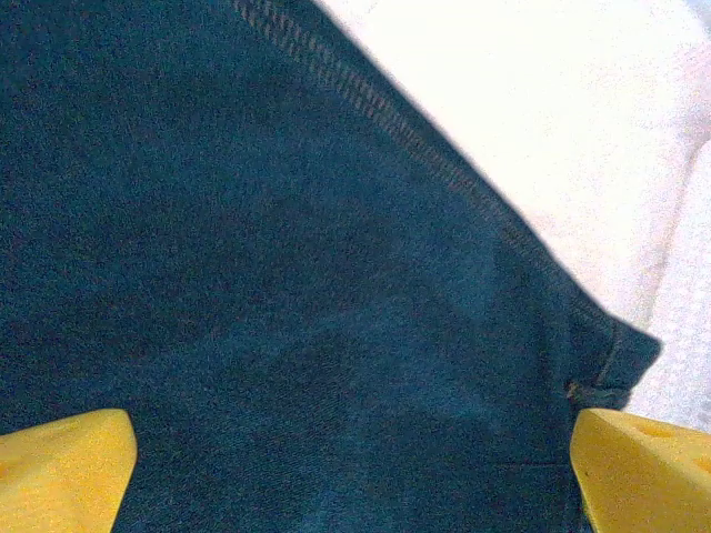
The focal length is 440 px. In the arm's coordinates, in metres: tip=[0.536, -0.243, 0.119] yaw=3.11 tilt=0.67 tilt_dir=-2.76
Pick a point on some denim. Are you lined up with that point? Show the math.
Denim: pixel (279, 279)
Spot straight below the gripper: (216, 328)
Error right in the picture ≈ 0.025 m
Error up in the picture ≈ 0.015 m
Picture right, in the arm's axes = (cos(yaw), sin(yaw)) = (cos(3.11), sin(3.11)) = (-1.000, 0.032)
Picture up, in the arm's axes = (-sin(yaw), cos(yaw)) = (-0.032, -1.000)
Move = error right · picture right + error up · picture up = 0.025 · (-1.000, 0.032) + 0.015 · (-0.032, -1.000) = (-0.025, -0.014) m
Goal = tip + move = (0.536, -0.243) + (-0.025, -0.014) = (0.511, -0.257) m
Length of the move = √((-0.025)² + (-0.014)²) = 0.029 m
Lined up (within 0.02 m)? 0.029 ≥ 0.02, so no
